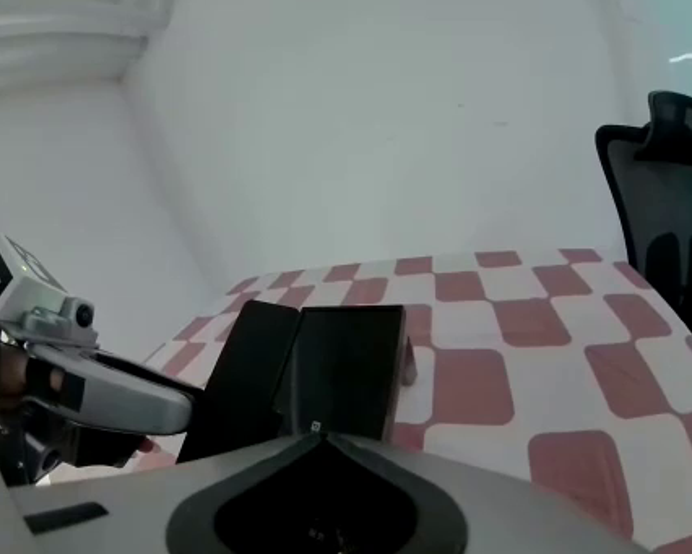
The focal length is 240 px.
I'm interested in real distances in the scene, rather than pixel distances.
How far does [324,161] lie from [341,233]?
1.008 feet

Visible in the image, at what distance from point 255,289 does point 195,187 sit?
100.8 cm

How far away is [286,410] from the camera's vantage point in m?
0.121

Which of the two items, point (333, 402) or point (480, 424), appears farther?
point (480, 424)

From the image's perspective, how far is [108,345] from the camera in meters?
0.830

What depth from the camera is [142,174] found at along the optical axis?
43.71 inches

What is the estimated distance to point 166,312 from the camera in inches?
46.11

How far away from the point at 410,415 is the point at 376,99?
38.66 inches

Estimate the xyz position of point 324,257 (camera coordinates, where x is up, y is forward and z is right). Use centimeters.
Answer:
(9.3, 116.1, -10.3)

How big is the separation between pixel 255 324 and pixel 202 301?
5.035 ft

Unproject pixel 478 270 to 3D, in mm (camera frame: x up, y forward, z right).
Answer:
(13, 361, 204)

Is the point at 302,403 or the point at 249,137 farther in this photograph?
the point at 249,137

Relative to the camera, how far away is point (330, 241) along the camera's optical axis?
1.114 metres

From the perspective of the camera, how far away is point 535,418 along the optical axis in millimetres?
143

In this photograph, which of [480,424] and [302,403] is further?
[480,424]

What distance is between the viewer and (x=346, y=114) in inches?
33.69

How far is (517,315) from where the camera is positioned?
0.816ft

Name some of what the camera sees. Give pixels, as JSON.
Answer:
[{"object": "black high-backed office chair", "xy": [673, 220]}]
